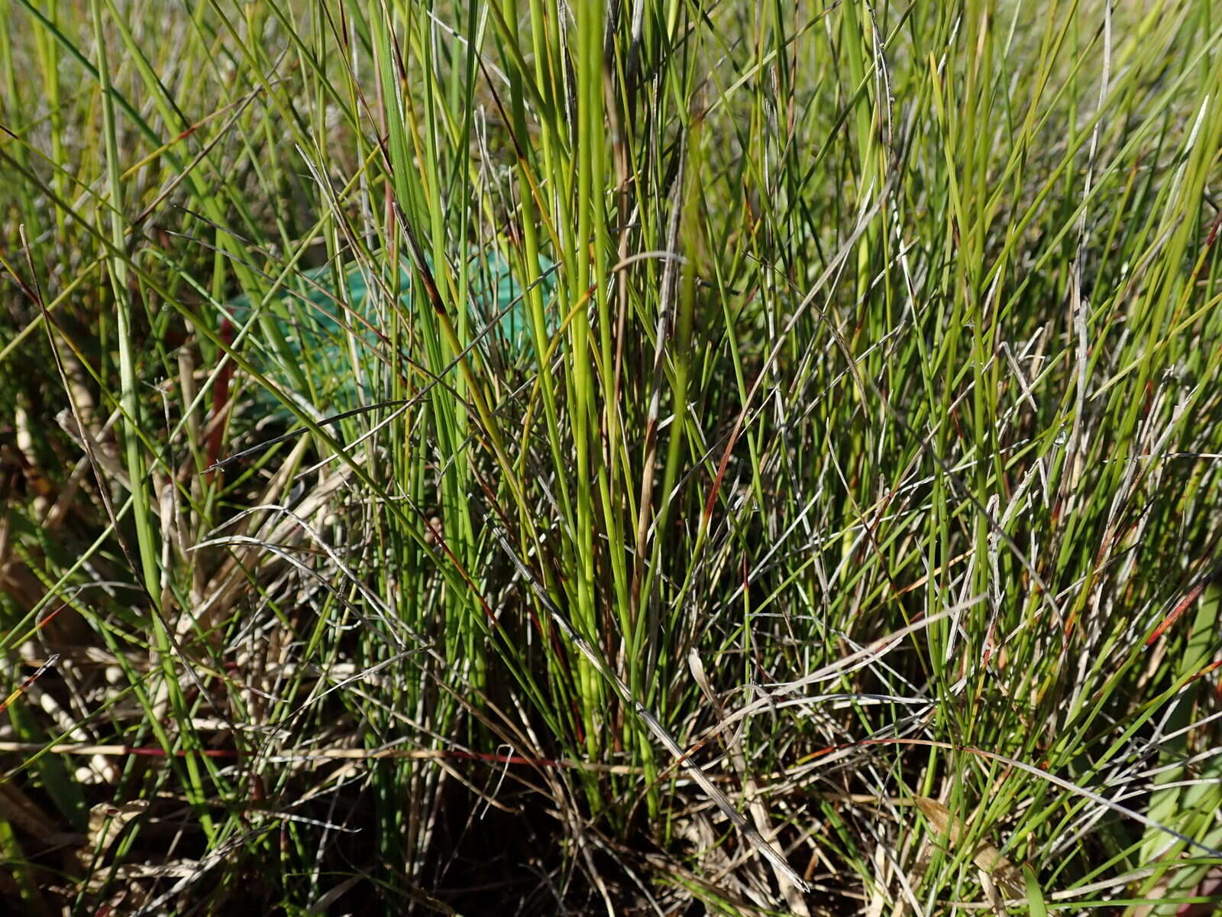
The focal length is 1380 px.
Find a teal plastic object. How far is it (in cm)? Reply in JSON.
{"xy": [362, 328], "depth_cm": 78.5}
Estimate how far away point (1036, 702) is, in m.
0.661
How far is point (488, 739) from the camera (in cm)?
74.3
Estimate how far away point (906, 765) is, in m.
0.744
